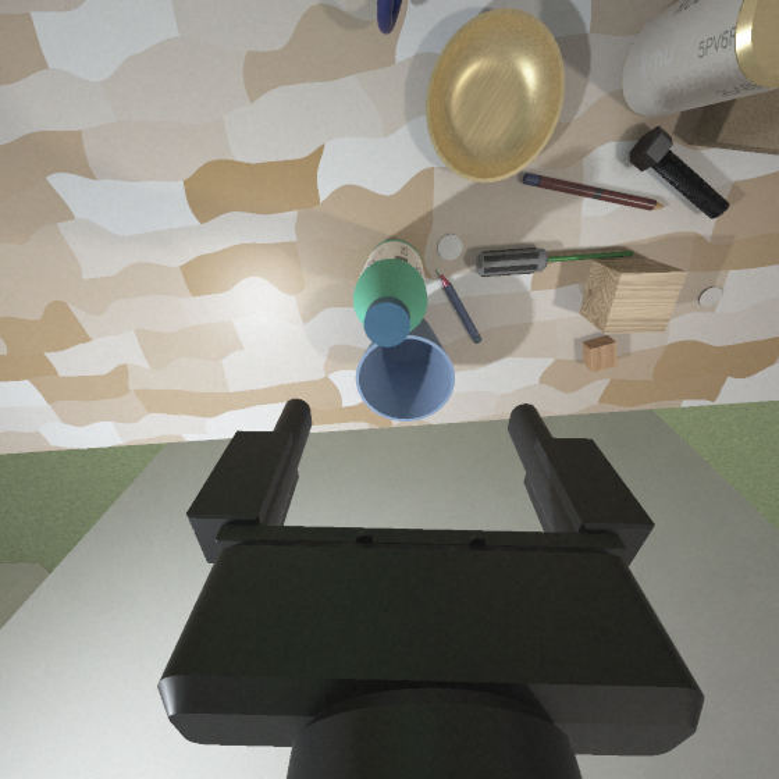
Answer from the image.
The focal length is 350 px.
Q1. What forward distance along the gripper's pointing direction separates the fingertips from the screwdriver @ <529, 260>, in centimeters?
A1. 20.3 cm

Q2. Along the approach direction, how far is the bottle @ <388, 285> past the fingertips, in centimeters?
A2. 9.5 cm

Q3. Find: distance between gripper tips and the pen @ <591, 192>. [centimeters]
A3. 28.7 cm

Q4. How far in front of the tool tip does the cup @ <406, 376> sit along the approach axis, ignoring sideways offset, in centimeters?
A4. 19.8 cm

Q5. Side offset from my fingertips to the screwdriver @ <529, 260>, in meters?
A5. Right 0.119 m

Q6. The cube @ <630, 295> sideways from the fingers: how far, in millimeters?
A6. Right 202 mm

